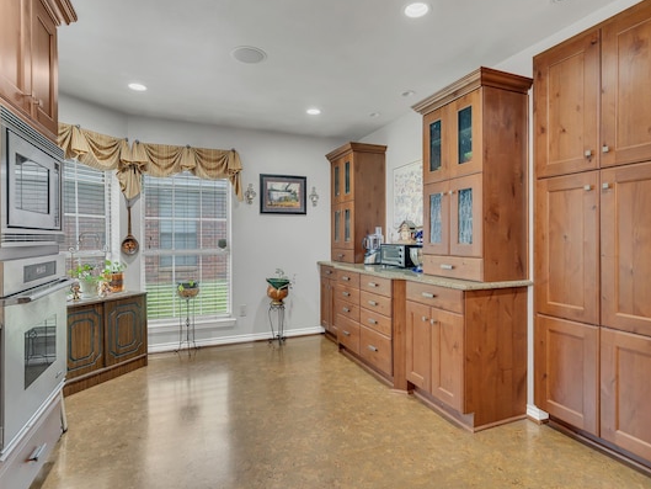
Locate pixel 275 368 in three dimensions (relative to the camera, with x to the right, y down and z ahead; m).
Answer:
(-0.50, 1.23, 3.75)

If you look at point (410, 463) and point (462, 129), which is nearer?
point (410, 463)

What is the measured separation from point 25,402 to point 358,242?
3.39 meters

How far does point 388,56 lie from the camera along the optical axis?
9.16ft

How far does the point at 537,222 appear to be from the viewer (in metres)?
2.58

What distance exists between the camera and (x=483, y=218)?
254cm

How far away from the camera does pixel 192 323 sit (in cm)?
449

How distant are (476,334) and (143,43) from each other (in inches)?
120

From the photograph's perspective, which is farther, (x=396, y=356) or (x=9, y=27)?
(x=396, y=356)

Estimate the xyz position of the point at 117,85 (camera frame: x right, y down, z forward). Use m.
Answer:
(-1.86, -1.42, 3.39)

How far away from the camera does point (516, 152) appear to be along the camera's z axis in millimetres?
2633

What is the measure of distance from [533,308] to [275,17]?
8.51 ft

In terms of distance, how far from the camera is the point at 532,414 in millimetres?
2650

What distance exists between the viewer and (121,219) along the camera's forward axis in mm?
4105

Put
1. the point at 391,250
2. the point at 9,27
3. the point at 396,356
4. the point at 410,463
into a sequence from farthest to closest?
the point at 391,250
the point at 396,356
the point at 410,463
the point at 9,27

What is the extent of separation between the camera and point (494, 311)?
2.56 metres

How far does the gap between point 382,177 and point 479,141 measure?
6.70ft

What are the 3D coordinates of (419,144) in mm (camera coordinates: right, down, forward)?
(991, -1055, 3923)

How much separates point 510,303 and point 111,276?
141 inches

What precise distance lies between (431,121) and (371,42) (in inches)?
31.9

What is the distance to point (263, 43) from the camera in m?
2.62

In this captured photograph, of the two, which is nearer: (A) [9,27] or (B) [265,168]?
(A) [9,27]

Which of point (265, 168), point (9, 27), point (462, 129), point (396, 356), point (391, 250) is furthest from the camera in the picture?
point (265, 168)
